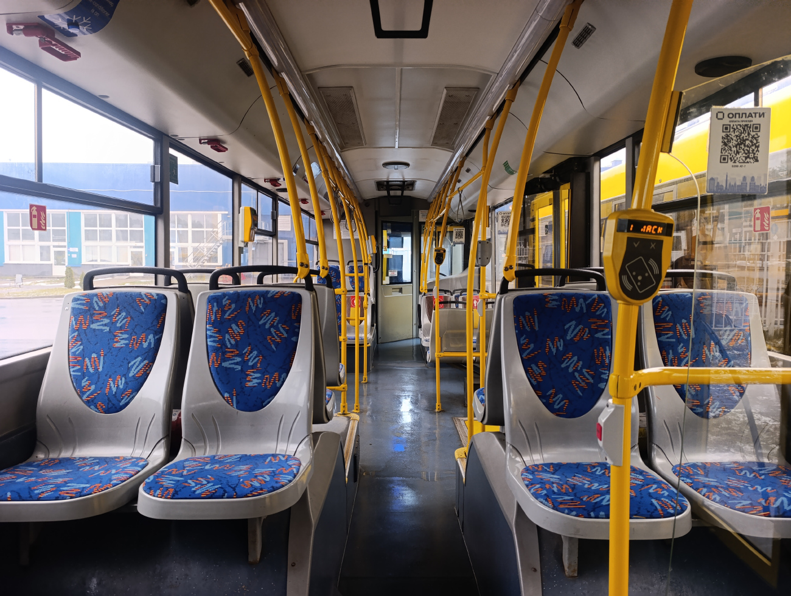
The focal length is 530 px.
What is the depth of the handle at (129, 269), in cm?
184.0
